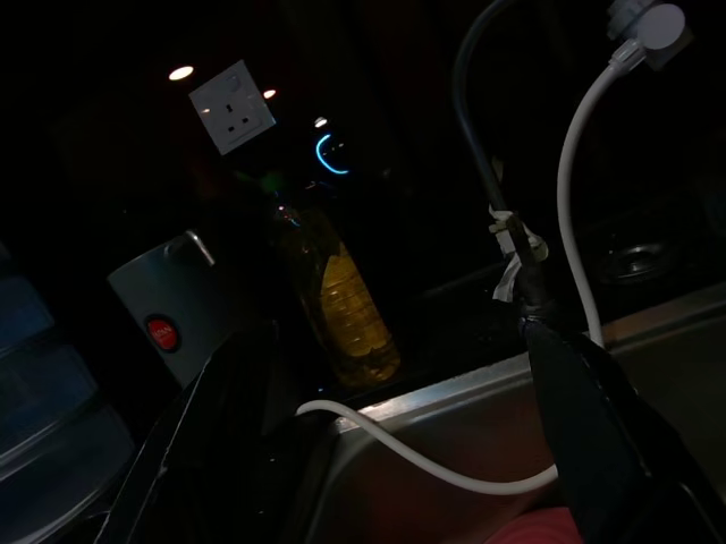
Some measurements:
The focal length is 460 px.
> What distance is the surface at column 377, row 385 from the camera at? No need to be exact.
501 mm
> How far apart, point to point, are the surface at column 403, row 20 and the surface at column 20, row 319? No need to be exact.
570 mm
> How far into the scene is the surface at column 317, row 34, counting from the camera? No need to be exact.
490 mm
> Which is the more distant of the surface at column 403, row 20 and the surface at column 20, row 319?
the surface at column 20, row 319
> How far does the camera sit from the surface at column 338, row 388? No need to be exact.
527 mm
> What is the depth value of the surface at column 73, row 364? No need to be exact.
586 mm
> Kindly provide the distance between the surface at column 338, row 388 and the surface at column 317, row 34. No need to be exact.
396 mm
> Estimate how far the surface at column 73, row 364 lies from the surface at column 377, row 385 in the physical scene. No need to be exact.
403 mm
